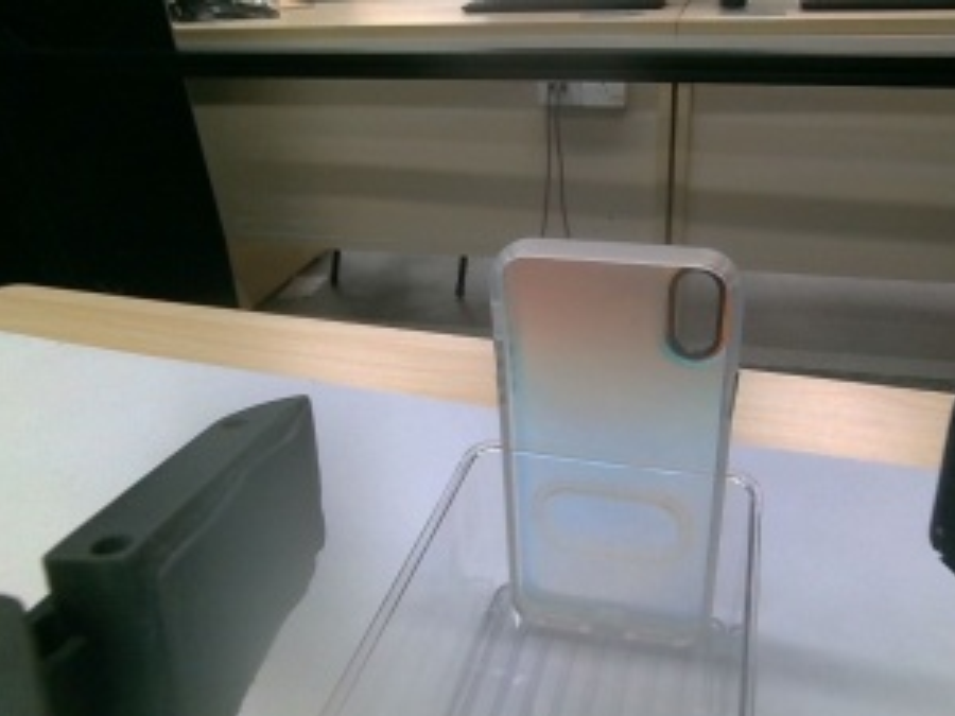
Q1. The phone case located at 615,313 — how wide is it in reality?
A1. Approx. 74 mm.

